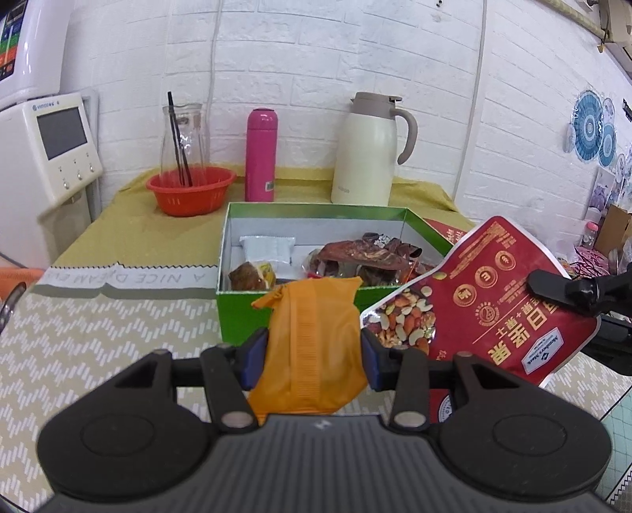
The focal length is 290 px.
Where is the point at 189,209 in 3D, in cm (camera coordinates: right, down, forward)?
(-24.9, -9.7, 49.4)

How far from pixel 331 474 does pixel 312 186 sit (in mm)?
681

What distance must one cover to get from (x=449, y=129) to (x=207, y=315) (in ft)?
2.417

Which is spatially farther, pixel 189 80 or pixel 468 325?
pixel 189 80

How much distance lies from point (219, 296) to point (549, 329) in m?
0.232

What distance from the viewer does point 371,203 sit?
621mm

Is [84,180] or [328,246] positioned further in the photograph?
[84,180]

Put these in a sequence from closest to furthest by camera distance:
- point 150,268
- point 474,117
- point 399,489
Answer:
point 399,489
point 150,268
point 474,117

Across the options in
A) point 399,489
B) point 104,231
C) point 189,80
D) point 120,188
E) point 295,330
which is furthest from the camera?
point 120,188

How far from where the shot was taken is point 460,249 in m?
0.182

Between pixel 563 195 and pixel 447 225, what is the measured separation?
77.0 cm

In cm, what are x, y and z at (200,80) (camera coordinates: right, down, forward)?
(-27.5, -40.0, 51.6)

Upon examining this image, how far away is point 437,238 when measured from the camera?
0.387 m

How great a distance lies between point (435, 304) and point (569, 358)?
100 mm

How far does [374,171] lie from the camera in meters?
0.587

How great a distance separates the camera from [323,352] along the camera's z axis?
12.6 centimetres

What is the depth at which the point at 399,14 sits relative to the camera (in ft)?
1.664

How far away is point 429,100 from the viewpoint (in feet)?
2.100

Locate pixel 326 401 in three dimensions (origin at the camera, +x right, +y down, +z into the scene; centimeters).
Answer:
(0.0, 6.1, 11.9)

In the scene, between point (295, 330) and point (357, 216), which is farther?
point (357, 216)

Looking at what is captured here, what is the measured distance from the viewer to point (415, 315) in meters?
0.181

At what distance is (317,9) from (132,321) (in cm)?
69.3

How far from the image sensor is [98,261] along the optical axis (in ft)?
1.115
